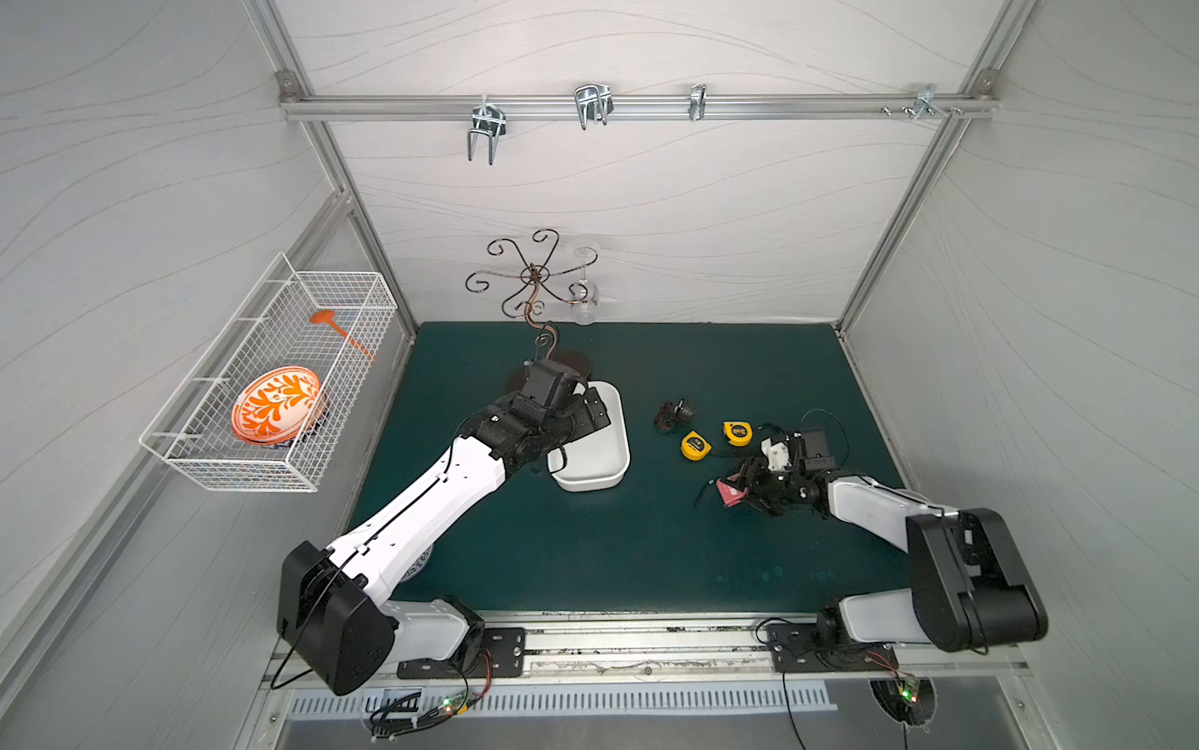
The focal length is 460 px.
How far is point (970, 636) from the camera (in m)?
0.43
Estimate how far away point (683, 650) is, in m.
0.76
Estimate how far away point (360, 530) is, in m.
0.44
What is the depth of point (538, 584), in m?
0.82
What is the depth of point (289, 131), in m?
0.80
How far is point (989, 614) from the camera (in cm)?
43.5
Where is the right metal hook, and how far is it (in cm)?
(927, 91), 78.0 cm
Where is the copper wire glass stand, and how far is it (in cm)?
(537, 277), 88.3 cm
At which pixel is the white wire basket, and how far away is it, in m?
(269, 410), 0.644 m
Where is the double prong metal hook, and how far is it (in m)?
(488, 118), 0.795 m
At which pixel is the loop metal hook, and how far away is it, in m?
(597, 99), 0.773 m
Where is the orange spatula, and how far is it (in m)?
(325, 316), 0.800 m
